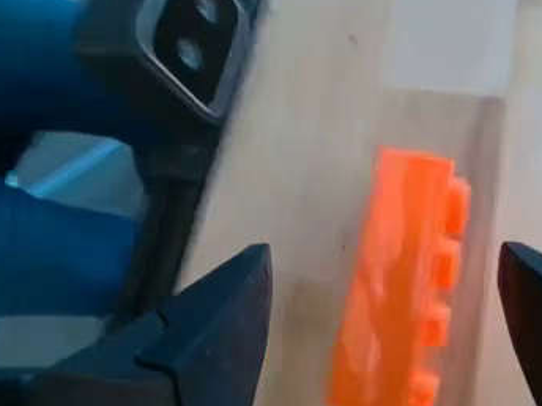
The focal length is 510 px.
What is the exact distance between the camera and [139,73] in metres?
0.15

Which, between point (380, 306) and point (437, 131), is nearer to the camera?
point (380, 306)

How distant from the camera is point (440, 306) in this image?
0.12m

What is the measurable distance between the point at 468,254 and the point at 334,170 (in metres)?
0.05

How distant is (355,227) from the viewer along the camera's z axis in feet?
0.51

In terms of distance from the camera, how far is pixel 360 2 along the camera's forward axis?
0.18 m

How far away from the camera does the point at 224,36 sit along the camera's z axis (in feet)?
0.56

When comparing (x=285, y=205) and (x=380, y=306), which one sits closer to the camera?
(x=380, y=306)

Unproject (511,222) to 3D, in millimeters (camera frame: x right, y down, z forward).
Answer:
(70, 6, 142)

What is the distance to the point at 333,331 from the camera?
0.488 feet

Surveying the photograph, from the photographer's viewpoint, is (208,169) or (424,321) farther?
(208,169)

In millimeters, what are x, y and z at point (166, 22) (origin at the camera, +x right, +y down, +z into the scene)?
(-29, -52, 149)

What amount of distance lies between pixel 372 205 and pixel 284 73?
78mm

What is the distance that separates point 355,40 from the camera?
0.18 m

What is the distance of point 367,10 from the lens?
0.18m

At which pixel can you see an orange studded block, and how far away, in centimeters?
[399,285], 11.8 centimeters

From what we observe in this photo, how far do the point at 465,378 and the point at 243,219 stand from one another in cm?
8.3

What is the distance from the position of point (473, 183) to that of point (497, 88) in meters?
0.03
